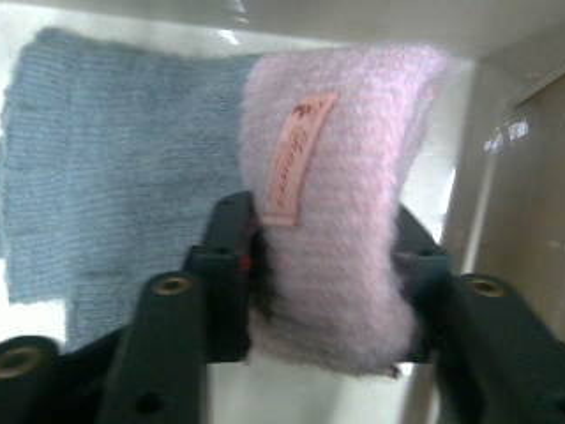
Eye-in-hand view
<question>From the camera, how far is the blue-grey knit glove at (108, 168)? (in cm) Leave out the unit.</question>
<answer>13.5</answer>
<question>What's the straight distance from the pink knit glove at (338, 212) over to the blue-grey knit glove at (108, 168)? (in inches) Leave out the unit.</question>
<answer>3.7</answer>
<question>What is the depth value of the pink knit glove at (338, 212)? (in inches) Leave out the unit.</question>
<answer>3.2</answer>
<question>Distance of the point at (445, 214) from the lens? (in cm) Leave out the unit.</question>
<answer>13.5</answer>
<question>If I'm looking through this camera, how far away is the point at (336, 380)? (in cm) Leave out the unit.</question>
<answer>13.7</answer>
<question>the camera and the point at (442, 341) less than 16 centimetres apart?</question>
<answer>Yes.</answer>
